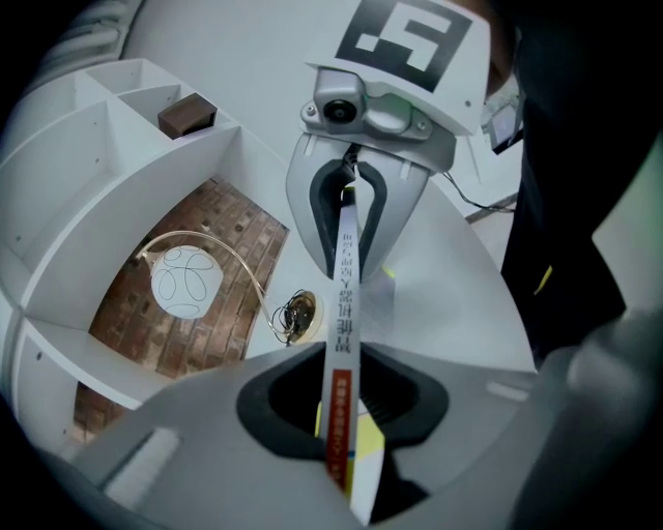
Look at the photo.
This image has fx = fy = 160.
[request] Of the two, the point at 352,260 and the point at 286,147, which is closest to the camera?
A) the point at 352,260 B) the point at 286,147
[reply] A
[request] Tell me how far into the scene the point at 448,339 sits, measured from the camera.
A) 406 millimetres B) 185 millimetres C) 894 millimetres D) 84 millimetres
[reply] B
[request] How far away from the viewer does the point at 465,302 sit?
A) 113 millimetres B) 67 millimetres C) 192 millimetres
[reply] C
